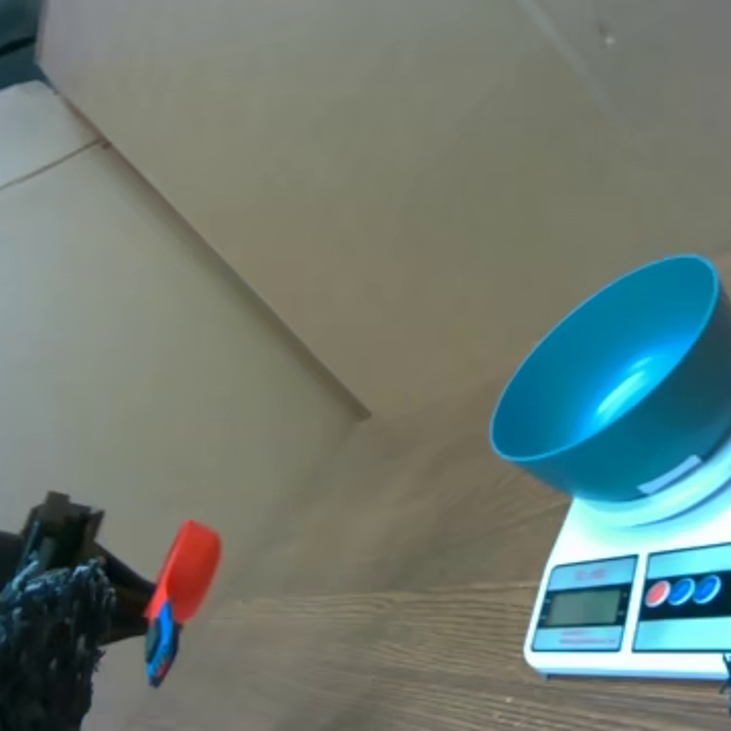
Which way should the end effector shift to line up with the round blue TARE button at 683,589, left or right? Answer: I'm going with right.
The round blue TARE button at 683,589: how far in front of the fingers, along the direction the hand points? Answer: Approx. 17.9cm.
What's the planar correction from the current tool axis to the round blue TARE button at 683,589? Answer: Shift 12.4cm to the right and 16.7cm down.
